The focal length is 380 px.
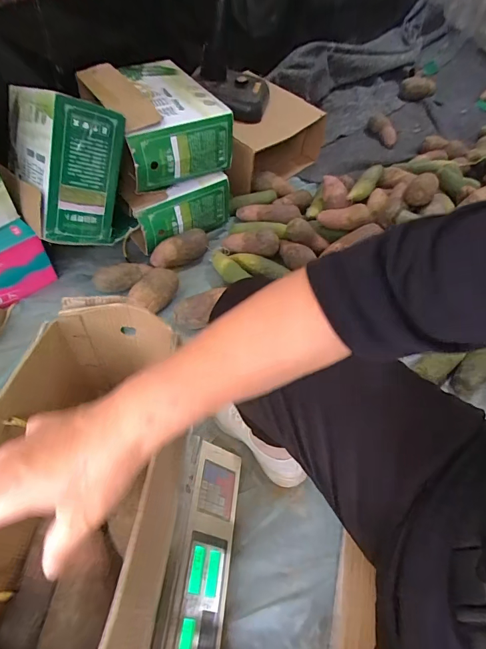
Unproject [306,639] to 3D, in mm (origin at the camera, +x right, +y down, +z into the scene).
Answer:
(91, 451, 543)

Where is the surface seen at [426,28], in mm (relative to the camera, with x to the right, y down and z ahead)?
(971, -1567, 2006)

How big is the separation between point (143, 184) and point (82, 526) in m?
0.798

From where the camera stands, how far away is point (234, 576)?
0.584 metres

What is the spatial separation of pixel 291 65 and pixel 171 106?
2.844ft

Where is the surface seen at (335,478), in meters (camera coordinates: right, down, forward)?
(0.092, 0.154, 0.380)

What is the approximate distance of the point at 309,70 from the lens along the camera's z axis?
1539mm

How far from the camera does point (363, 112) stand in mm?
1634

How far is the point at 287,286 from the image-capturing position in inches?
10.63

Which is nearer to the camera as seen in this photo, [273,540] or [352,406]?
[352,406]

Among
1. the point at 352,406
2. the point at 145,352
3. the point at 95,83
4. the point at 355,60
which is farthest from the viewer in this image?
the point at 355,60

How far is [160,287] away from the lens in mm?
847

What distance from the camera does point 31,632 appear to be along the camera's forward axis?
0.377 m

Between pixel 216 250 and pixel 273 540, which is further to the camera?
pixel 216 250

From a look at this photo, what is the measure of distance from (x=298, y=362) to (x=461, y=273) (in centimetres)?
11.5

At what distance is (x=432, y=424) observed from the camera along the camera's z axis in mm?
333

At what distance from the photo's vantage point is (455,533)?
0.285 meters

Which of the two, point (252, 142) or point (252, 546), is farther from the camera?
point (252, 142)

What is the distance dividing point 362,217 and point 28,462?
98.9 centimetres

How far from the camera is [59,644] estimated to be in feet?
1.097

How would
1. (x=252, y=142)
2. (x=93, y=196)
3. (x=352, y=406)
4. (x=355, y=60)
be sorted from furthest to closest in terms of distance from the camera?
(x=355, y=60) > (x=252, y=142) > (x=93, y=196) > (x=352, y=406)

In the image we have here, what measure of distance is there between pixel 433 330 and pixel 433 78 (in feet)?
7.308

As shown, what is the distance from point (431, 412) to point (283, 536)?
1.374ft
